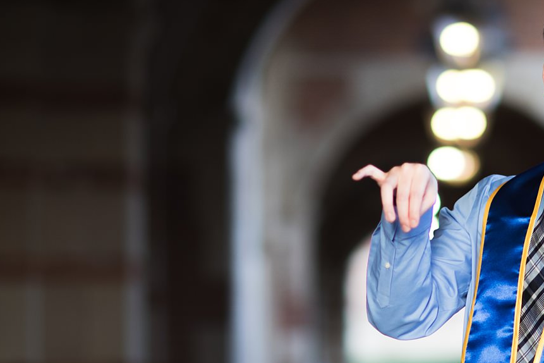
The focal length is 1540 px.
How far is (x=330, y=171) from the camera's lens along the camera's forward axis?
2794 centimetres

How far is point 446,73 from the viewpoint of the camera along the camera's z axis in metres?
14.8

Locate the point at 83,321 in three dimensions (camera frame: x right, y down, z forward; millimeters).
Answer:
(-1249, 929, 10329)

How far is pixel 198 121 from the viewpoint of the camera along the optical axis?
14.8 meters

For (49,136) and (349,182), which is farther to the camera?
(349,182)

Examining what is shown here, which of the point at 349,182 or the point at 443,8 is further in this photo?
the point at 349,182

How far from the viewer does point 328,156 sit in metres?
24.5

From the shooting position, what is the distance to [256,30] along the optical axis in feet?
48.8

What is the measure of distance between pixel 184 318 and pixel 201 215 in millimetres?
990

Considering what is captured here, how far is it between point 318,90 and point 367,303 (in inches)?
857

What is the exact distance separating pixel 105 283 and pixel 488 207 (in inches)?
312

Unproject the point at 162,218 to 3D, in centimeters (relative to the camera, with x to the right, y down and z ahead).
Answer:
(-103, 35, 1466)

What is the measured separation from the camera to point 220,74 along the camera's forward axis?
584 inches

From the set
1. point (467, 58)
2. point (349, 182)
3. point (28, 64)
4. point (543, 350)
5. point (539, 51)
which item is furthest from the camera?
point (349, 182)

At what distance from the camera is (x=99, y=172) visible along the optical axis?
10.4 m

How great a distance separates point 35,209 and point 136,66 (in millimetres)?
1170

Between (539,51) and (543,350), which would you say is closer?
(543,350)

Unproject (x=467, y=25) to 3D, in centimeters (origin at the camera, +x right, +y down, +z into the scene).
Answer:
(166, -133, 1302)

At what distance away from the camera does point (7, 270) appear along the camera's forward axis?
1010cm

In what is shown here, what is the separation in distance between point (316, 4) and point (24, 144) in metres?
14.2

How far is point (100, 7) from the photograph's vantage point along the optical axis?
34.1 feet

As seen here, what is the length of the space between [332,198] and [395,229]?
3208 centimetres

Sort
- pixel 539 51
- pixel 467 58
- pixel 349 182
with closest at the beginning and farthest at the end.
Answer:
1. pixel 467 58
2. pixel 539 51
3. pixel 349 182
